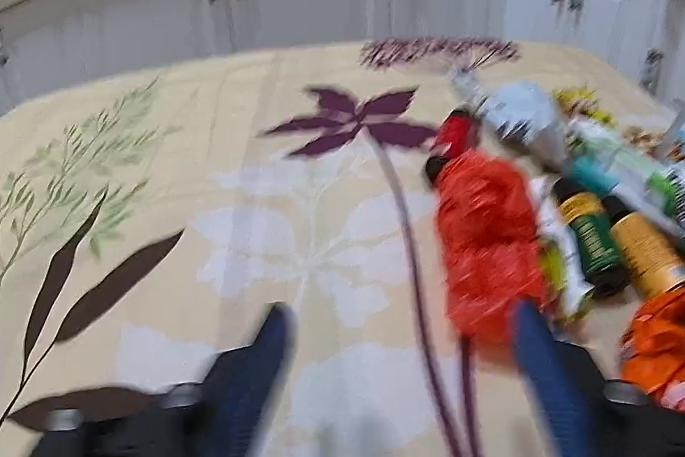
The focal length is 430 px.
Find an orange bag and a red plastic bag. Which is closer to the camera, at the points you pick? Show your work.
Orange bag: at (668, 346), depth ~ 12.8 cm
Red plastic bag: at (486, 216), depth ~ 16.7 cm
Comparison: 12.8 < 16.7
Closer to the camera: orange bag
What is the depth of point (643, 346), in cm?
13.2
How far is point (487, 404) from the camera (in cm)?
14.5
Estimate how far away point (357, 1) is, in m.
1.058
